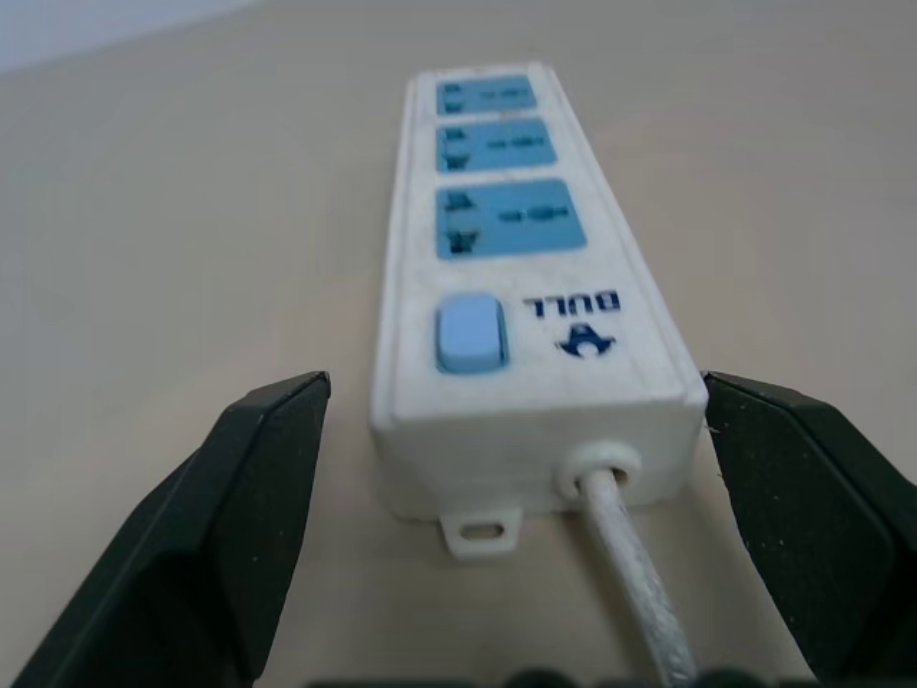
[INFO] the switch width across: 0.5 inches
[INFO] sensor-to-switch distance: 3.9 inches
